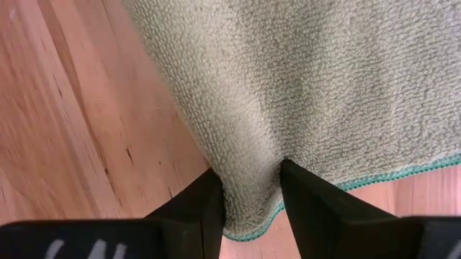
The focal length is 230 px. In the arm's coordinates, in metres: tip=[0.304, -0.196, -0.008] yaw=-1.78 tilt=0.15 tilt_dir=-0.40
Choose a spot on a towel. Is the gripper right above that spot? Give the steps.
Towel: at (314, 82)
Spot straight below the gripper: (255, 170)
Error right in the picture ≈ 0.022 m
Error up in the picture ≈ 0.040 m
Picture right, in the arm's axes = (cos(yaw), sin(yaw)) = (cos(-1.78), sin(-1.78)) = (-0.208, -0.978)
Picture up, in the arm's axes = (-sin(yaw), cos(yaw)) = (0.978, -0.208)
Move = error right * picture right + error up * picture up = 0.022 * (-0.208, -0.978) + 0.040 * (0.978, -0.208) = (0.035, -0.030) m
New position = tip + move = (0.304, -0.196) + (0.035, -0.030) = (0.339, -0.226) m
Distance to move = sqrt(0.035^2 + (-0.030)^2) = 0.046 m
Lined up (within 0.02 m)? 0.046 >= 0.02, so no
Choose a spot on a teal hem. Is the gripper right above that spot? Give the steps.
Teal hem: at (386, 177)
Spot straight below the gripper: (255, 170)
Error right in the picture ≈ 0.059 m
Error up in the picture ≈ -0.002 m
Picture right, in the arm's axes = (cos(yaw), sin(yaw)) = (cos(-1.78), sin(-1.78)) = (-0.208, -0.978)
Picture up, in the arm's axes = (-sin(yaw), cos(yaw)) = (0.978, -0.208)
Move = error right * picture right + error up * picture up = 0.059 * (-0.208, -0.978) + (-0.002) * (0.978, -0.208) = (-0.014, -0.057) m
New position = tip + move = (0.304, -0.196) + (-0.014, -0.057) = (0.290, -0.253) m
Distance to move = sqrt((-0.014)^2 + (-0.057)^2) = 0.059 m
Lined up (within 0.02 m)? 0.059 >= 0.02, so no
